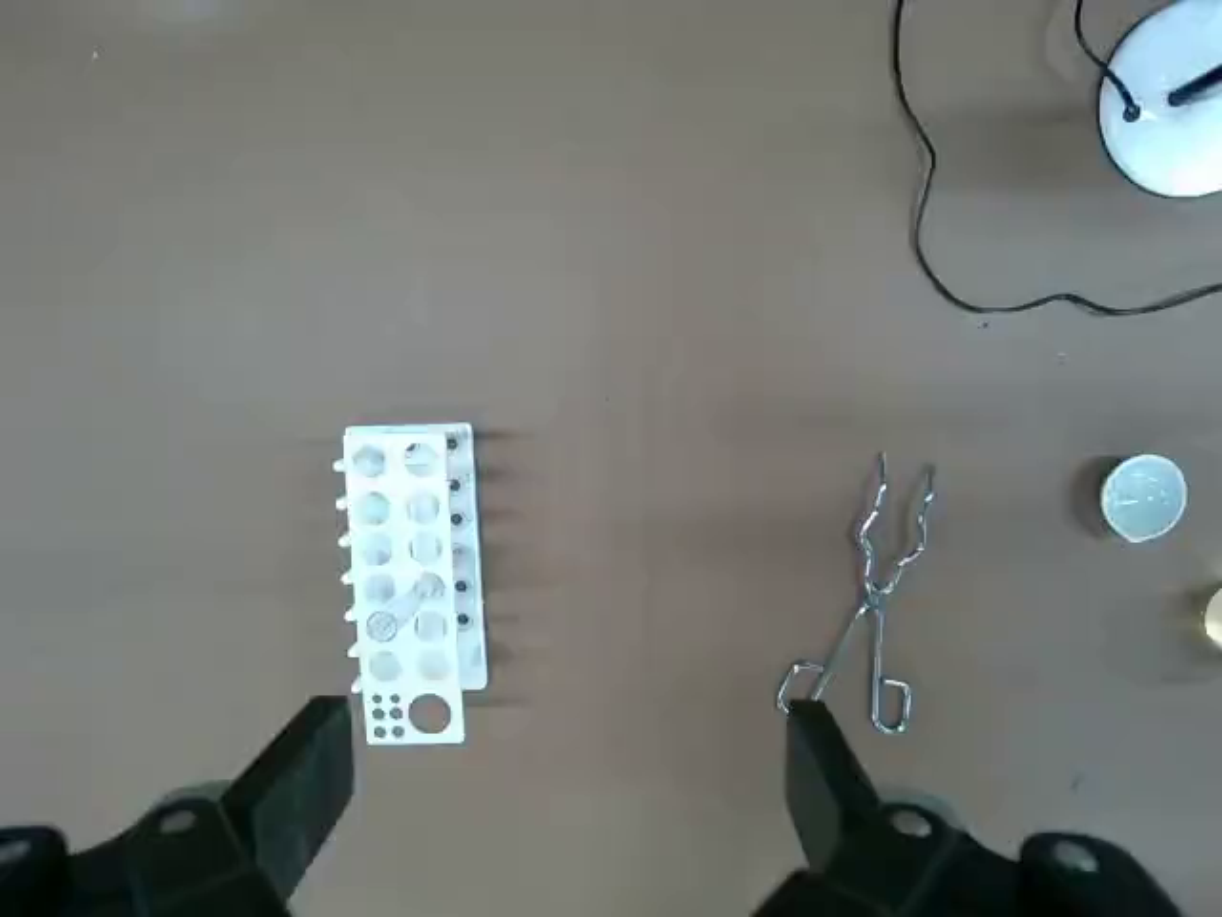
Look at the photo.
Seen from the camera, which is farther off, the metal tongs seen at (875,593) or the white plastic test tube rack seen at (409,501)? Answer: Probably the metal tongs.
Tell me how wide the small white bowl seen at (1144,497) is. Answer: 66 millimetres or so.
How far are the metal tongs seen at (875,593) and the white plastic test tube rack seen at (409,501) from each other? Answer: 375 millimetres or so.
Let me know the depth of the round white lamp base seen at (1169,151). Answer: Somewhere near 548 millimetres.
